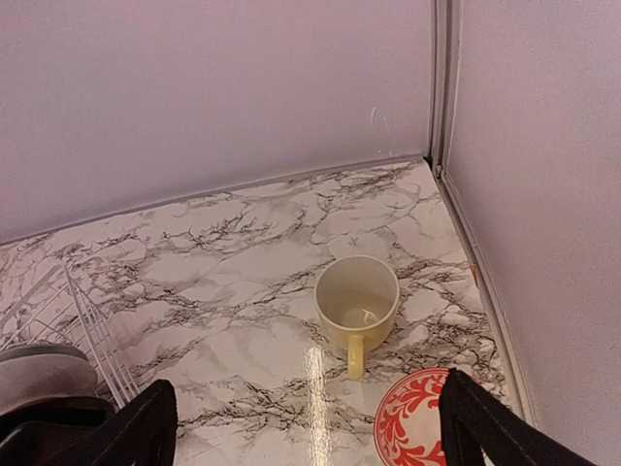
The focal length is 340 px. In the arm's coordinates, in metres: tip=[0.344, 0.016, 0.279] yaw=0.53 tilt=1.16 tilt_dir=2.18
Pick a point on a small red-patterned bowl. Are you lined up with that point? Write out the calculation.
Small red-patterned bowl: at (414, 390)
Going straight down, the gripper lands at: (349, 446)
Gap right in the image: about 0.066 m
Gap up in the image: about 0.042 m
Image right, in the arm's axes = (cos(yaw), sin(yaw)) = (cos(0.53), sin(0.53)) = (0.863, 0.506)
Image up, in the arm's axes = (-sin(yaw), cos(yaw)) = (-0.506, 0.863)
Move = gap right * image right + gap up * image up = 0.066 * (0.863, 0.506) + 0.042 * (-0.506, 0.863) = (0.036, 0.070) m
New position = tip + move = (0.344, 0.016) + (0.036, 0.070) = (0.380, 0.086) m
Distance to move = sqrt(0.036^2 + 0.070^2) = 0.079 m
Lined up (within 0.02 m)? 0.079 >= 0.02, so no
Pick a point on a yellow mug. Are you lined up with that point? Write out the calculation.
Yellow mug: at (356, 290)
Going straight down, the gripper lands at: (349, 446)
Gap right in the image: about 0.021 m
Gap up in the image: about 0.160 m
Image right, in the arm's axes = (cos(yaw), sin(yaw)) = (cos(0.53), sin(0.53)) = (0.863, 0.506)
Image up, in the arm's axes = (-sin(yaw), cos(yaw)) = (-0.506, 0.863)
Move = gap right * image right + gap up * image up = 0.021 * (0.863, 0.506) + 0.160 * (-0.506, 0.863) = (-0.063, 0.149) m
New position = tip + move = (0.344, 0.016) + (-0.063, 0.149) = (0.281, 0.165) m
Distance to move = sqrt((-0.063)^2 + 0.149^2) = 0.162 m
Lined up (within 0.02 m)? 0.162 >= 0.02, so no
